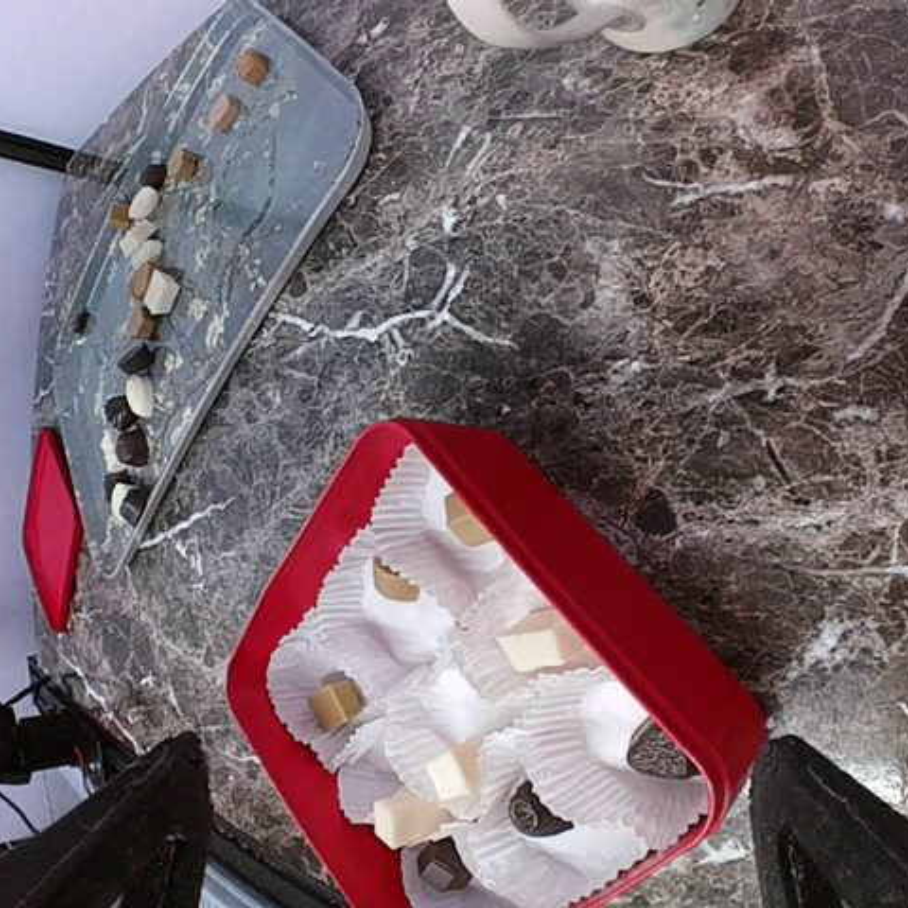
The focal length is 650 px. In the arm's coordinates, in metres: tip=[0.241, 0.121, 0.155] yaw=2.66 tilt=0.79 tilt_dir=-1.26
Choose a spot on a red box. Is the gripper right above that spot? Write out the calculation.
Red box: at (666, 666)
Where the gripper would land: (724, 627)
Error right in the image ≈ -0.009 m
Error up in the image ≈ -0.007 m
Image right, in the arm's axes = (cos(yaw), sin(yaw)) = (cos(2.66), sin(2.66)) = (-0.886, 0.463)
Image up, in the arm's axes = (-sin(yaw), cos(yaw)) = (-0.463, -0.886)
Move = error right · image right + error up · image up = -0.009 · (-0.886, 0.463) + (-0.007) · (-0.463, -0.886) = (0.011, 0.002) m
Target = tip + move = (0.241, 0.121) + (0.011, 0.002) = (0.252, 0.123) m
Distance to move = √(0.011² + 0.002²) = 0.011 m
Lined up (within 0.02 m)? 0.011 < 0.02, so yes
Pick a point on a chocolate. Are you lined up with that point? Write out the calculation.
Chocolate: at (530, 818)
Where the gripper would land: (724, 627)
Error right in the image ≈ -0.068 m
Error up in the image ≈ -0.083 m
Image right, in the arm's axes = (cos(yaw), sin(yaw)) = (cos(2.66), sin(2.66)) = (-0.886, 0.463)
Image up, in the arm's axes = (-sin(yaw), cos(yaw)) = (-0.463, -0.886)
Move = error right · image right + error up · image up = -0.068 · (-0.886, 0.463) + (-0.083) · (-0.463, -0.886) = (0.099, 0.042) m
Target = tip + move = (0.241, 0.121) + (0.099, 0.042) = (0.340, 0.163) m
Distance to move = √(0.099² + 0.042²) = 0.108 m
Lined up (within 0.02 m)? 0.108 ≥ 0.02, so no
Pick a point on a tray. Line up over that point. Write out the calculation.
Tray: at (241, 226)
Where the gripper would land: (724, 627)
Error right in the image ≈ -0.296 m
Error up in the image ≈ 0.229 m
Image right, in the arm's axes = (cos(yaw), sin(yaw)) = (cos(2.66), sin(2.66)) = (-0.886, 0.463)
Image up, in the arm's axes = (-sin(yaw), cos(yaw)) = (-0.463, -0.886)
Move = error right · image right + error up · image up = -0.296 · (-0.886, 0.463) + 0.229 · (-0.463, -0.886) = (0.156, -0.340) m
Target = tip + move = (0.241, 0.121) + (0.156, -0.340) = (0.397, -0.219) m
Distance to move = √(0.156² + (-0.340)²) = 0.374 m
Lined up to begin with (within 0.02 m)? 0.374 ≥ 0.02, so no
